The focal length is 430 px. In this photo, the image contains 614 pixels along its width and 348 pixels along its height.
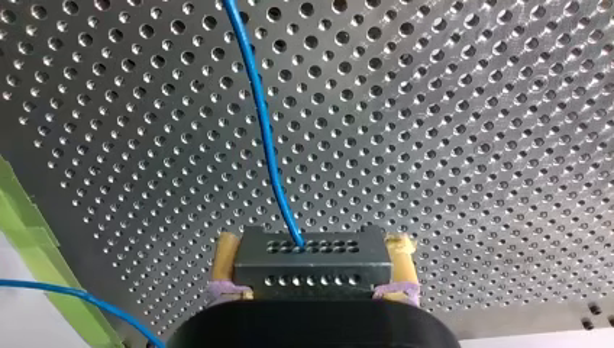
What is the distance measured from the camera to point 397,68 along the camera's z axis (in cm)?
28.8

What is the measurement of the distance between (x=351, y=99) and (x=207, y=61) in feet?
0.325

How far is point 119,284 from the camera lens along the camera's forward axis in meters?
0.434

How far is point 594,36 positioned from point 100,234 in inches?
15.94

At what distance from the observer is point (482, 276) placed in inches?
17.18

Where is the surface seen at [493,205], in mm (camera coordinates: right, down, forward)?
(156, 16, 370)

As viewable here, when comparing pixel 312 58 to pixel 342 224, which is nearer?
pixel 312 58

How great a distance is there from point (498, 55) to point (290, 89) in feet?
0.451

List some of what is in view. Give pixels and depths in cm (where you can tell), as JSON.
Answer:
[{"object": "small grey perforated metal connector", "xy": [309, 267]}, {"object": "silver perforated table", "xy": [469, 109], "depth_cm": 30.9}, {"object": "thin blue cable", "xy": [268, 145]}]

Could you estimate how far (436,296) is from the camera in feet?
1.489

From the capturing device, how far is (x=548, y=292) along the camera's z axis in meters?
0.450

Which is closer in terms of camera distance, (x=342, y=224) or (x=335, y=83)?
(x=335, y=83)

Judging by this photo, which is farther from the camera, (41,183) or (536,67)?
(41,183)

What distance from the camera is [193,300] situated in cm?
45.3

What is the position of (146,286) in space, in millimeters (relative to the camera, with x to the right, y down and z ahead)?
(-161, 100, 436)

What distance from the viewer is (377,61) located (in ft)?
0.942

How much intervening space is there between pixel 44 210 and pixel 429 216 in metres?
0.327

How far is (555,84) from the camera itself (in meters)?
0.298
